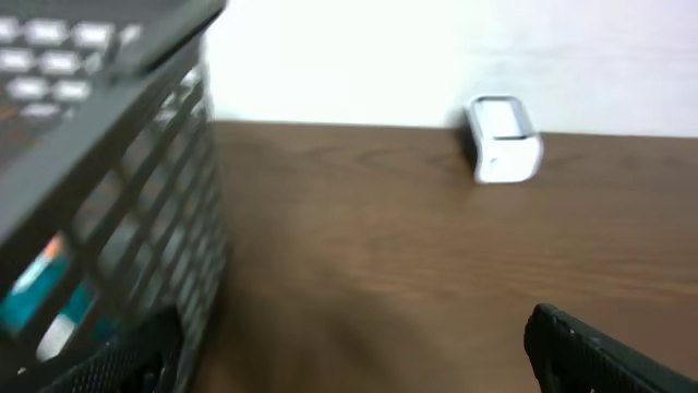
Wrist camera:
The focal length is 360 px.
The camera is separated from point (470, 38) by 539 mm.
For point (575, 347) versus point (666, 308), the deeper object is point (666, 308).
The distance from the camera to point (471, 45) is 545 mm.
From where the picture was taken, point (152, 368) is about 86 mm away.
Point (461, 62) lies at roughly 563 mm from the camera.
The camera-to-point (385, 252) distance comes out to 427 mm.
